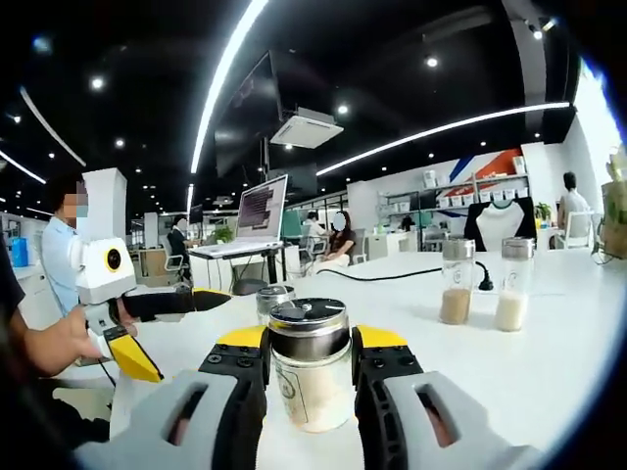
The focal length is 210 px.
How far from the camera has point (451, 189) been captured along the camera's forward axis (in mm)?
4119

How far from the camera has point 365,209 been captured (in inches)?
220.81

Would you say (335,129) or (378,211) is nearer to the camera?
(335,129)

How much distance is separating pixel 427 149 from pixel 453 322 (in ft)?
17.899

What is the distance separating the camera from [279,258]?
2007mm

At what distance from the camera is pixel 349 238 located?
2.496 metres

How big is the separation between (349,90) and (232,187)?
4.467 m

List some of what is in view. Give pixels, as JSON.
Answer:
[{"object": "white table", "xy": [549, 363]}]

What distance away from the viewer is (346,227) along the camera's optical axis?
2.526 m

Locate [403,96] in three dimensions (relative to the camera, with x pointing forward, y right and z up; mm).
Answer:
(2536, 1466, 2214)

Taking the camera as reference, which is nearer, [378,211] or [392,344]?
[392,344]

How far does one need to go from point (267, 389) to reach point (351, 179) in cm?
592.1

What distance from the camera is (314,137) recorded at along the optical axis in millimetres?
3208

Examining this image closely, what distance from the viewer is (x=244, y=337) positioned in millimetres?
85

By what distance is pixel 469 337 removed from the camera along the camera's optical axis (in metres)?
0.180

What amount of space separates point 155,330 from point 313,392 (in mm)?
328

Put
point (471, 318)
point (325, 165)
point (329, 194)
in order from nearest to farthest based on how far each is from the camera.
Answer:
point (471, 318) < point (325, 165) < point (329, 194)

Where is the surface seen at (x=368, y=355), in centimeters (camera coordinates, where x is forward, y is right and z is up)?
(7.3, 2.4, -5.1)
